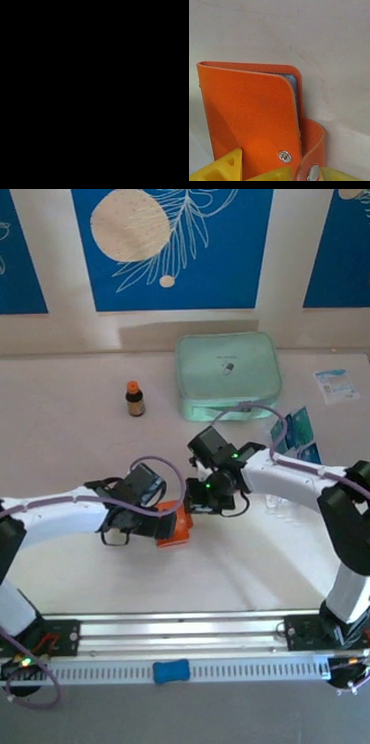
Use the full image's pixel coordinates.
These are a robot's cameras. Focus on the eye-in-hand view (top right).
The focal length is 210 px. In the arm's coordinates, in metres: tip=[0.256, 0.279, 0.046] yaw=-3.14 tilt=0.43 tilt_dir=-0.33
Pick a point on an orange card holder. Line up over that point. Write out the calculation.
Orange card holder: pixel (251, 118)
Going straight down, the gripper lands at: (315, 162)
Offset right in the image ≈ -0.043 m
Offset up in the image ≈ 0.013 m
Image right, in the arm's axes = (cos(yaw), sin(yaw)) = (cos(-3.14), sin(-3.14)) = (-1.000, -0.002)
Image up, in the arm's axes = (-sin(yaw), cos(yaw)) = (0.002, -1.000)
Move = offset right × image right + offset up × image up = -0.043 × (-1.000, -0.002) + 0.013 × (0.002, -1.000) = (0.043, -0.013) m
Target = tip + move = (0.256, 0.279) + (0.043, -0.013) = (0.299, 0.266) m
Length of the move = √(0.043² + (-0.013)²) = 0.045 m
Already lined up (within 0.02 m)? 0.045 ≥ 0.02, so no
